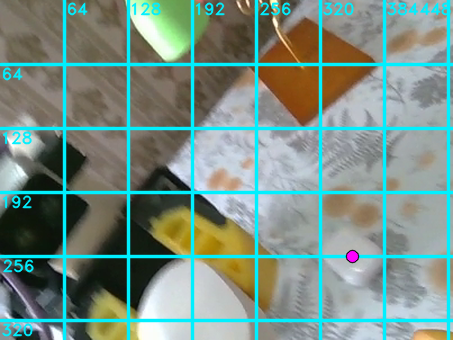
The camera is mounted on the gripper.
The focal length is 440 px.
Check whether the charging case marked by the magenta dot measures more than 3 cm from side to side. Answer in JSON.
{"value": true}
